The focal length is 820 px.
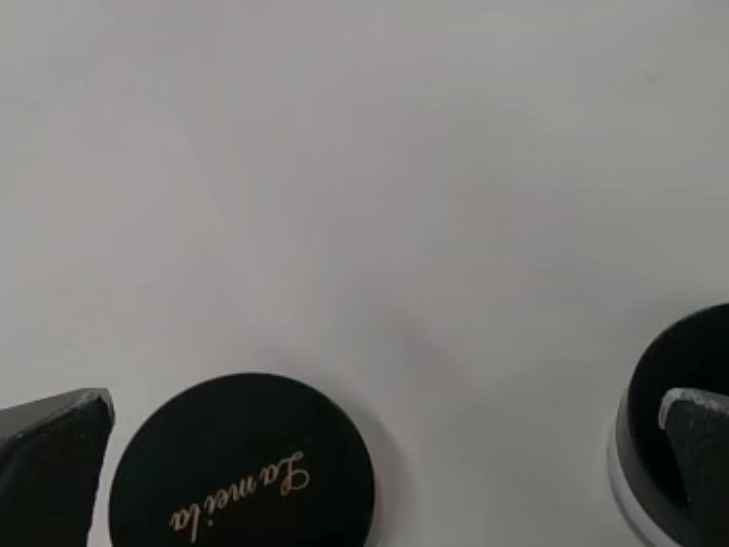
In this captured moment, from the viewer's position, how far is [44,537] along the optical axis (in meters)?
0.074

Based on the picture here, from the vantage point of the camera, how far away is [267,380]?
0.536 feet

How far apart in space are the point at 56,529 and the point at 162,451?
81 mm

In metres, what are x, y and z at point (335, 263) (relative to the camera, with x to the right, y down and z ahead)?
(-0.008, -0.003, 0.218)

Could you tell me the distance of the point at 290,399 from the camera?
0.528ft

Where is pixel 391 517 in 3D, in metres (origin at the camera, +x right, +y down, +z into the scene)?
(0.006, 0.053, 0.175)

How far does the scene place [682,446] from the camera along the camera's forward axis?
10.1cm

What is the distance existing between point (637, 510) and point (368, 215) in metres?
0.107

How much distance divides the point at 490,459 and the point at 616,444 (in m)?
0.028

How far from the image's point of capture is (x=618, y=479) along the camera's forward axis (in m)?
0.164

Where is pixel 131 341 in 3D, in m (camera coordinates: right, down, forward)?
(-0.062, 0.018, 0.210)

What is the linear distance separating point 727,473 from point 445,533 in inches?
3.55

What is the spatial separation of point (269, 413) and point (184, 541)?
3.0cm

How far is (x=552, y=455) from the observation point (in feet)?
0.581

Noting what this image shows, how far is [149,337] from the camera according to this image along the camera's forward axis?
21.1cm

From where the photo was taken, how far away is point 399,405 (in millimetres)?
191

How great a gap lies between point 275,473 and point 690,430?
80 mm

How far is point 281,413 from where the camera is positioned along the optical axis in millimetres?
159
